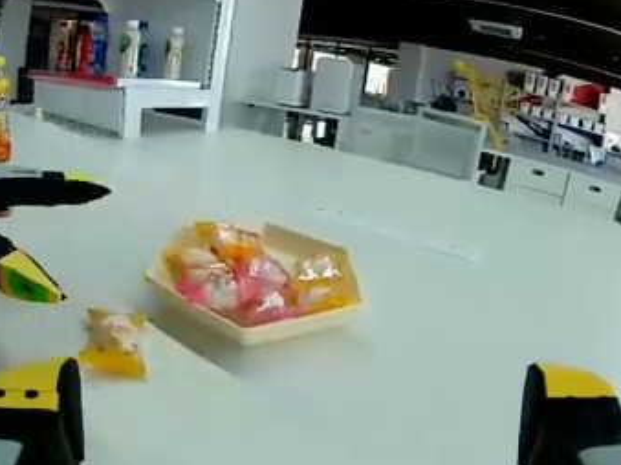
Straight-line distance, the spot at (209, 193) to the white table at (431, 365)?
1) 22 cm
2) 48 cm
2
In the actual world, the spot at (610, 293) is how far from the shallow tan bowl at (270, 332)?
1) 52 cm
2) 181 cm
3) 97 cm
1
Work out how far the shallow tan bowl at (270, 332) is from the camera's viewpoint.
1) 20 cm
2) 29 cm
2
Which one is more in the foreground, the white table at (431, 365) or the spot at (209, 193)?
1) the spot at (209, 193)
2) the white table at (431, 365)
2
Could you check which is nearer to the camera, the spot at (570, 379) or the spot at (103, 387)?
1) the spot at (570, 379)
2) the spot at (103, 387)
1
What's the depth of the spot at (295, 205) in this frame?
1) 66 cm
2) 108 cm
1
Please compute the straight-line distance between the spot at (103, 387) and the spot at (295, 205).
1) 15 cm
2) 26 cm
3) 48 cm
3
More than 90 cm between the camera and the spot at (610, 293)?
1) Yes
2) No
2
